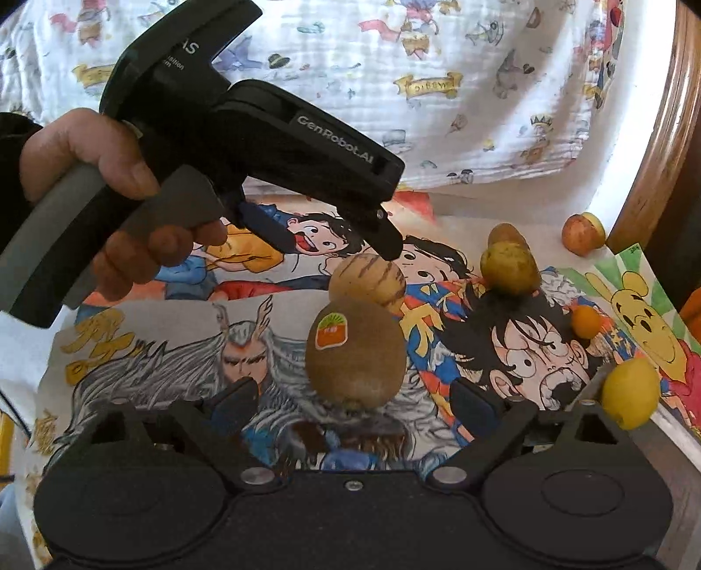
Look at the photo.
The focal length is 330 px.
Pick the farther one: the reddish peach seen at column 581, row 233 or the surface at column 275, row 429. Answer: reddish peach seen at column 581, row 233
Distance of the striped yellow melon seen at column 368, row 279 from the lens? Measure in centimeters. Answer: 20.4
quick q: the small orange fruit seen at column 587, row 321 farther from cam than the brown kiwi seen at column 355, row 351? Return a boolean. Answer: True
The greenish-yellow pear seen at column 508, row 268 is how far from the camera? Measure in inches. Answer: 10.5
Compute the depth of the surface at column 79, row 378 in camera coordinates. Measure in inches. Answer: 5.4
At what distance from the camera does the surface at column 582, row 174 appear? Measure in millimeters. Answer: 423
